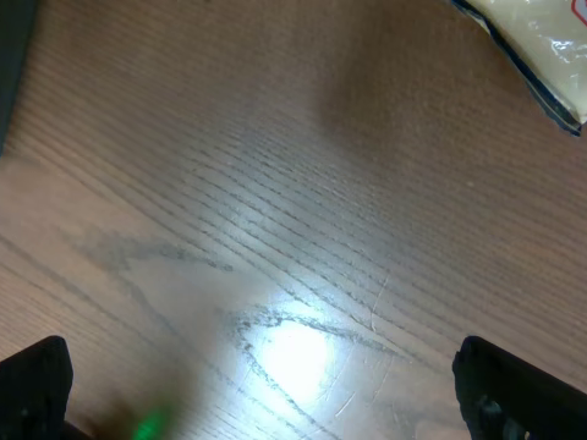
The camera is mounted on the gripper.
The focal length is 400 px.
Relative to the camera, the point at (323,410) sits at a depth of 25.1 centimeters.
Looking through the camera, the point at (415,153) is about 19.7 centimeters away.
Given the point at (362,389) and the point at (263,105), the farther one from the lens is the point at (362,389).
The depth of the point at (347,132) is 20.0 centimeters.
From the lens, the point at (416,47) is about 18.4 centimeters away.
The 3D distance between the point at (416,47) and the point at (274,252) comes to 12.4 centimeters.
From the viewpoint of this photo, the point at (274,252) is 22.6 centimeters away.
